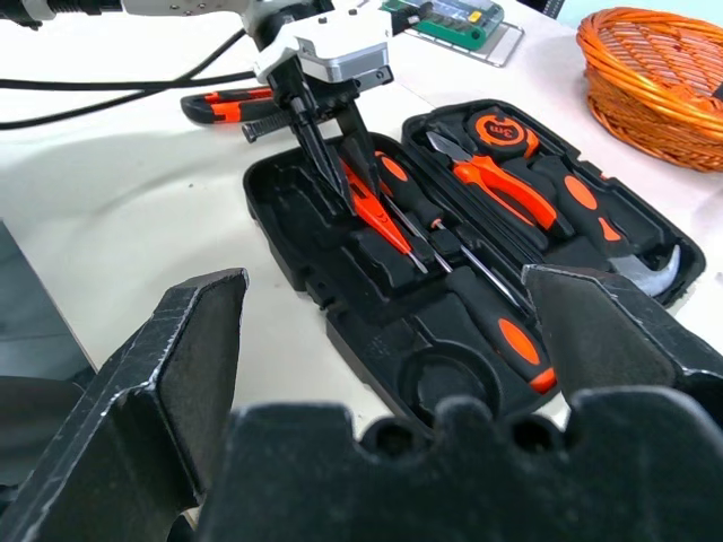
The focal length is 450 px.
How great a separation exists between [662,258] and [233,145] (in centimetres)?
36.8

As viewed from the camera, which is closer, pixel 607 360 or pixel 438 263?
pixel 607 360

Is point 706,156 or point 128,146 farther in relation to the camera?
point 706,156

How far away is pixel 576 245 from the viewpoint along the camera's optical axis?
336mm

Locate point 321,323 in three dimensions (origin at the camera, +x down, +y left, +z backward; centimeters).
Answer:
(3.4, 2.1, -29.1)

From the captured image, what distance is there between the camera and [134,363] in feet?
0.206

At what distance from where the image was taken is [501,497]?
0.164 feet

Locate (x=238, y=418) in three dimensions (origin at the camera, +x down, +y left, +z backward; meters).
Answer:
(0.020, 0.016, -0.062)

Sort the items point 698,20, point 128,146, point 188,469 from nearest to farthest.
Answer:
point 188,469
point 128,146
point 698,20

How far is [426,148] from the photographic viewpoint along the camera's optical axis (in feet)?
1.244

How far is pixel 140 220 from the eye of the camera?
32.2cm

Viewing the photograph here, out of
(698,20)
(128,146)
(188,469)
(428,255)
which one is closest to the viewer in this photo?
(188,469)

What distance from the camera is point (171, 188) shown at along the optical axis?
0.348 metres

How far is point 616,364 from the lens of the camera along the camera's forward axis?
0.072 metres

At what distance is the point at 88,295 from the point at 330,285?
0.151 m

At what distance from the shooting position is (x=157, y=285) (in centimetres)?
29.0

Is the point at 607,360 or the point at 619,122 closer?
the point at 607,360

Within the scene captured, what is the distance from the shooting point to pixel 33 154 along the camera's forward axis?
348 mm

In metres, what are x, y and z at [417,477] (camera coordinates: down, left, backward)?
(0.024, -0.007, -0.053)

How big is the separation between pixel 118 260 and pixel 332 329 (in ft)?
0.504

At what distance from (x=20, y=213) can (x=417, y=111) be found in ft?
1.218

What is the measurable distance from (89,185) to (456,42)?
1.565ft
